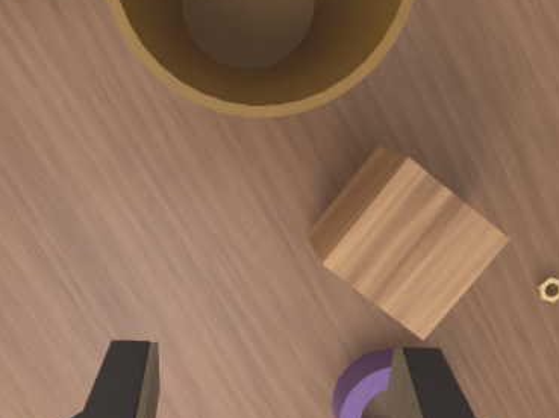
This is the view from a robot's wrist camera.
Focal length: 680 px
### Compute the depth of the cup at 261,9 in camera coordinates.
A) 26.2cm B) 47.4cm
A) 26.2cm

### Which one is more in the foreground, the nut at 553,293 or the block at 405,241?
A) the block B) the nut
A) the block

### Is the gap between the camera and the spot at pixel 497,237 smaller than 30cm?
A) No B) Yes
B) Yes

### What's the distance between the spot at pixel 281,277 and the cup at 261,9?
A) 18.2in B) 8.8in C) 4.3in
C) 4.3in

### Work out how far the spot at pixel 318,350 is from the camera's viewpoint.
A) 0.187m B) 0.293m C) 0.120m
B) 0.293m

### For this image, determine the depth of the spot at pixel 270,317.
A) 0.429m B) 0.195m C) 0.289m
C) 0.289m

